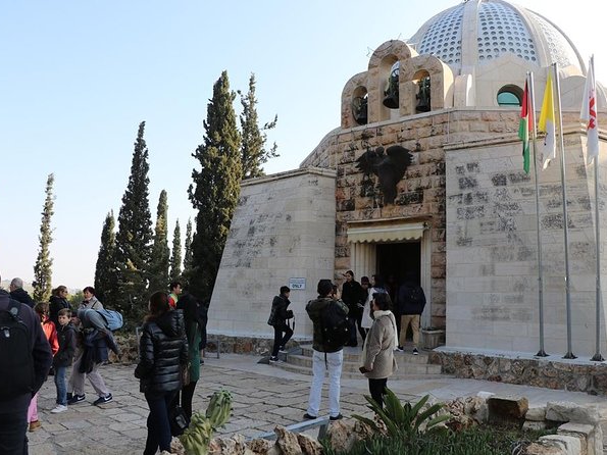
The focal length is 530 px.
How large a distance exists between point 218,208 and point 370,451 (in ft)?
51.5

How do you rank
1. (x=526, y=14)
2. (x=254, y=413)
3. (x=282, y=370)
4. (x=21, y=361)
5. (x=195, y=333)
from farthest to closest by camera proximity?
(x=526, y=14)
(x=282, y=370)
(x=254, y=413)
(x=195, y=333)
(x=21, y=361)

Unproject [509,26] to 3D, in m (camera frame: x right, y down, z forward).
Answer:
(6.29, -6.15, 15.96)

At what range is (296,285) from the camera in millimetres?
10952

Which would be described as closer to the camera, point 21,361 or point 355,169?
point 21,361

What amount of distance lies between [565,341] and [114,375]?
6.88m

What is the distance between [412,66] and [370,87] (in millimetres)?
1033

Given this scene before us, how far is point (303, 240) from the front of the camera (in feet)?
36.3

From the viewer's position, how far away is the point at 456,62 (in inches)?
593

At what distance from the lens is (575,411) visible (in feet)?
13.9

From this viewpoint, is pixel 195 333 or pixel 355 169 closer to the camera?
pixel 195 333

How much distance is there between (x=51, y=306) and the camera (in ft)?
26.6

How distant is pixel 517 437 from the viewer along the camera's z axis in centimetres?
401

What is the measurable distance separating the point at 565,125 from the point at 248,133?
16805 millimetres

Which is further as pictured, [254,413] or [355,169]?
[355,169]

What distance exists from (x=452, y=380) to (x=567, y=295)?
7.06 ft

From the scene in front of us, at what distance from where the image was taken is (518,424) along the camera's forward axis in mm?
4498

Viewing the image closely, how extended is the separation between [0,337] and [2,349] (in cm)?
7

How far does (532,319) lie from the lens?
8.04m

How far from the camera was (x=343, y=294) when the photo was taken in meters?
9.64

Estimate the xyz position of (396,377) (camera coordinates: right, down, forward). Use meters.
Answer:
(1.46, 2.36, 8.25)

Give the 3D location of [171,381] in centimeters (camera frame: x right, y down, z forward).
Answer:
(-100, 117, 405)

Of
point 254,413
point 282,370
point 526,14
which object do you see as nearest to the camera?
point 254,413
